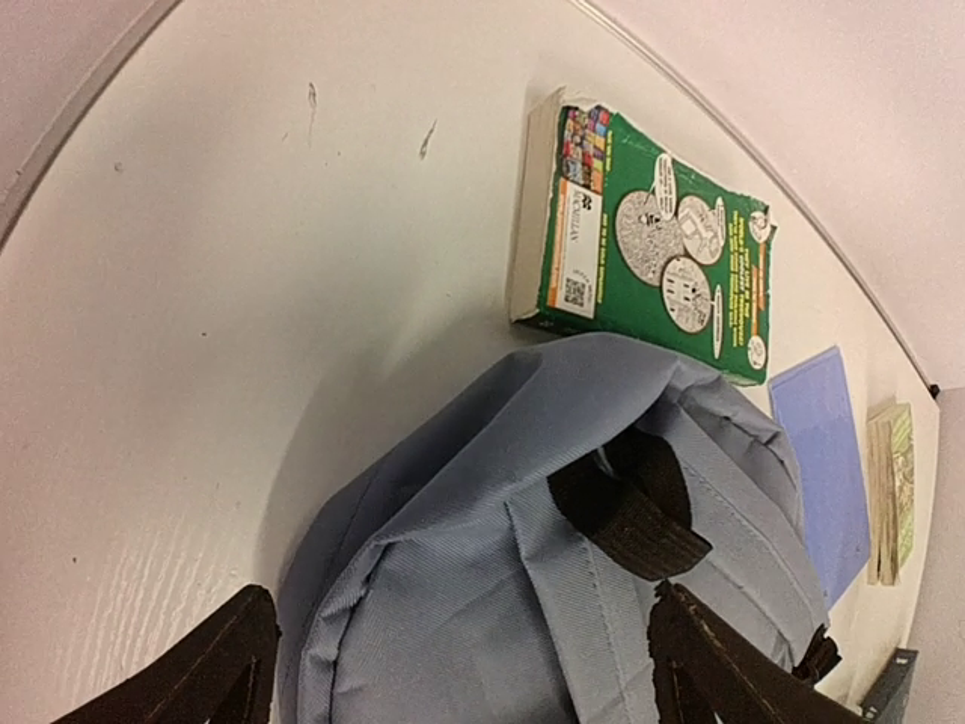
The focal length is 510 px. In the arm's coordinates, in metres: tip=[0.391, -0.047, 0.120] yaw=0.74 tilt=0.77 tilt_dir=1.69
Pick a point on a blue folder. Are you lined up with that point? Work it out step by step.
Blue folder: pixel (808, 392)
Going straight down, the gripper lands at: (371, 550)
Error right in the picture ≈ 0.391 m
Error up in the picture ≈ 0.062 m
Picture right, in the arm's axes = (cos(yaw), sin(yaw)) = (cos(0.74), sin(0.74)) = (0.738, 0.674)
Picture up, in the arm's axes = (-sin(yaw), cos(yaw)) = (-0.674, 0.738)
Move = error right × picture right + error up × picture up = 0.391 × (0.738, 0.674) + 0.062 × (-0.674, 0.738) = (0.247, 0.309) m
Goal = tip + move = (0.391, -0.047) + (0.247, 0.309) = (0.638, 0.262) m
Distance to move = √(0.247² + 0.309²) = 0.396 m
Lined up (within 0.02 m)? 0.396 ≥ 0.02, so no
